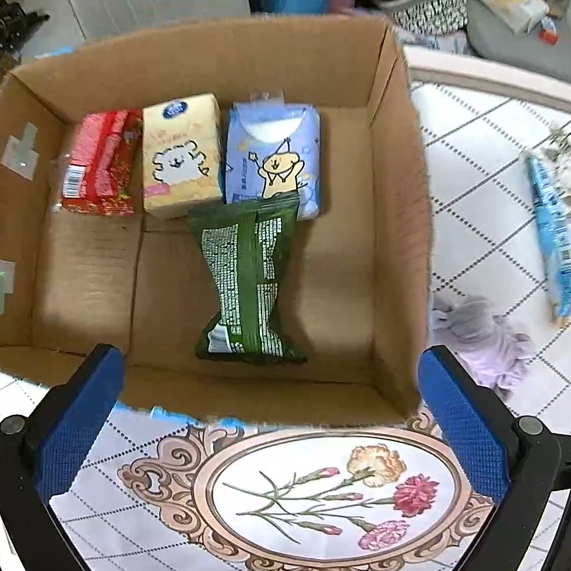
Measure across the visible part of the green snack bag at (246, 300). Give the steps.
Actual size ≈ 11.7 cm
Endpoints: (243, 201), (248, 362)
Size in pixels = √((248 - 243)² + (362 - 201)²) = 161 px
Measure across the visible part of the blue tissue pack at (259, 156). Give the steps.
Actual size ≈ 7.6 cm
Endpoints: (224, 153), (320, 162)
Size in pixels = √((320 - 224)² + (162 - 153)²) = 96 px
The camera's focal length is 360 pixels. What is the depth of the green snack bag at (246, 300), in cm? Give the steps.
Depth = focal length · actual size / size in pixels = 360 · 11.7 / 161 = 26.2 cm
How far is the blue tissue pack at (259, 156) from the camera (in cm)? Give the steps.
Depth = focal length · actual size / size in pixels = 360 · 7.6 / 96 = 28.5 cm
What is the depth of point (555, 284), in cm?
25.8
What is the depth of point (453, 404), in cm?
8.5
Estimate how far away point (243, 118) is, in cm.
28.3
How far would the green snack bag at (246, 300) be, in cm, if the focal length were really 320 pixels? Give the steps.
Depth = focal length · actual size / size in pixels = 320 · 11.7 / 161 = 23.3 cm
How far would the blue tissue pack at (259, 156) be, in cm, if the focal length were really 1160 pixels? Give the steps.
Depth = focal length · actual size / size in pixels = 1160 · 7.6 / 96 = 91.8 cm
